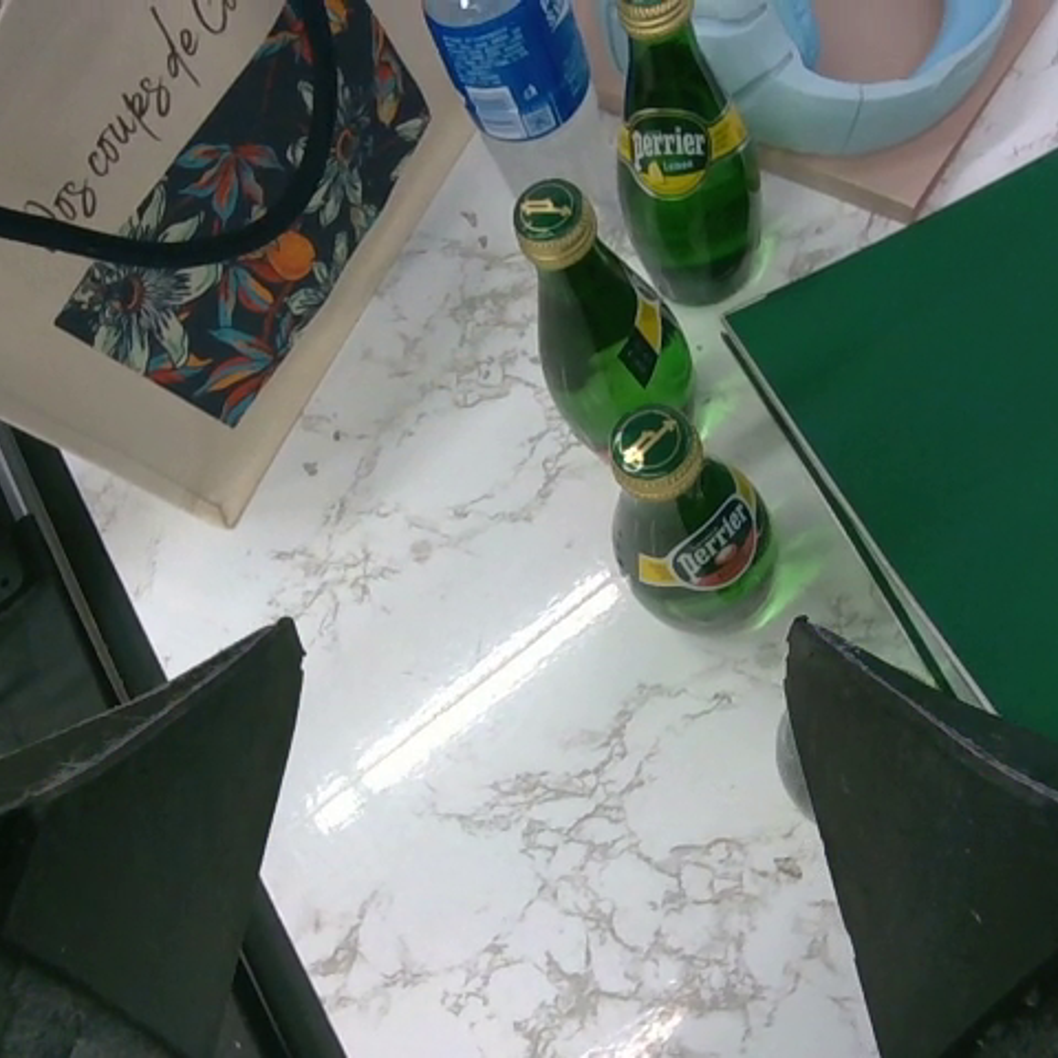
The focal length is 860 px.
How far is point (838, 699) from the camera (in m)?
0.123
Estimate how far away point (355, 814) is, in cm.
44.8
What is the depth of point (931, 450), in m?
0.383
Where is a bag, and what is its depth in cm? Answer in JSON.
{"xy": [225, 164], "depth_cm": 41.2}
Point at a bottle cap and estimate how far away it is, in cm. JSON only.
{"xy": [655, 446], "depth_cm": 25.8}
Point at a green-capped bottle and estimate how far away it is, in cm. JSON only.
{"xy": [616, 358], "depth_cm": 35.0}
